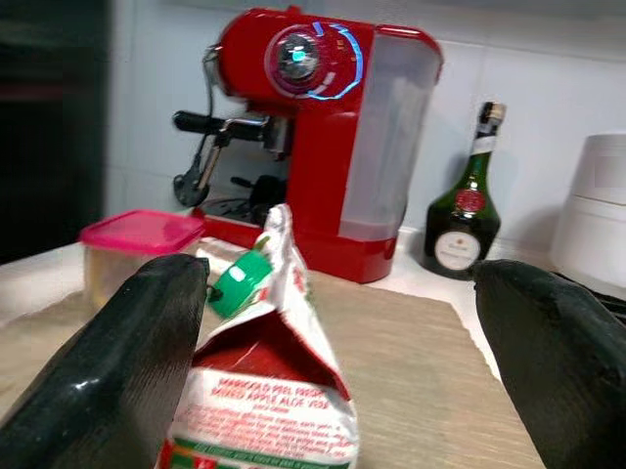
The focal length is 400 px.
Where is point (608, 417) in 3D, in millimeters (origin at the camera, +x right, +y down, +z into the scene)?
(44, 27, 58)

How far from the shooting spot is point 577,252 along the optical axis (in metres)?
0.439

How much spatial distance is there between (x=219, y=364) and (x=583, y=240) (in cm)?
45.5

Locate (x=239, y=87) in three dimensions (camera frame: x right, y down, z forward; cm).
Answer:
(-8.0, -15.8, 43.3)

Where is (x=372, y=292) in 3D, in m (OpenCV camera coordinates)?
(0.066, 0.067, 0.429)

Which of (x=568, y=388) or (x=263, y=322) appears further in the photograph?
(x=263, y=322)

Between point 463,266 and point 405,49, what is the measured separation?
0.943 ft

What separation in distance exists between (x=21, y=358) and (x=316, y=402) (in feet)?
0.622

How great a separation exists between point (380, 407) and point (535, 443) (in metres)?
0.168

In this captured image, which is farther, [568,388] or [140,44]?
[140,44]

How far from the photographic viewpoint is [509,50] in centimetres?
57.9

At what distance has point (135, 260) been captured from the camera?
249mm

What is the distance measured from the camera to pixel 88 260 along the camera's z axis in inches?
9.92

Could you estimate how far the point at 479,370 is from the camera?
297 mm

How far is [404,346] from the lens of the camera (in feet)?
1.046

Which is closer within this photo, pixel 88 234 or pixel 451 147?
pixel 88 234

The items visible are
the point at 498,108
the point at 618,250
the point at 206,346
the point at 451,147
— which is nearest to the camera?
the point at 206,346

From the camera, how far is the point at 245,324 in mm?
121

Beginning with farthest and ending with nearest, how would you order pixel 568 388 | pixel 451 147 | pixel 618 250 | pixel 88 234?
pixel 451 147 > pixel 618 250 > pixel 88 234 > pixel 568 388

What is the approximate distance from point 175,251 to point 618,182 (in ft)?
1.447

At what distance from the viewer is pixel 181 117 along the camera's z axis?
1.770ft

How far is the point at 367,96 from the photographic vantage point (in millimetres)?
414

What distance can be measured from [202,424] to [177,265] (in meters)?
0.067
